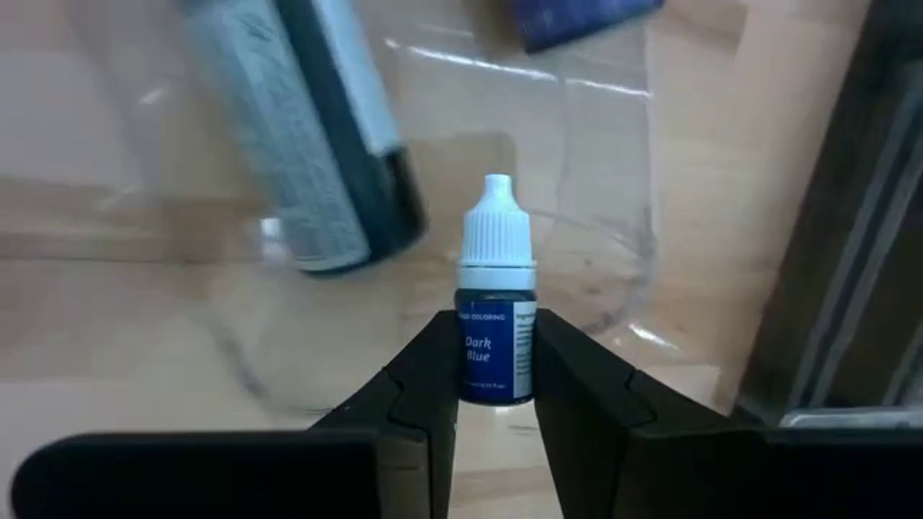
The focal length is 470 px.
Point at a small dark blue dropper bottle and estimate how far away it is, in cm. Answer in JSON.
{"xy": [495, 294], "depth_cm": 9.5}
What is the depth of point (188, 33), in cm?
11.5
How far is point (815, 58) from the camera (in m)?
0.160
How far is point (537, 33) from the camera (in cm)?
11.8
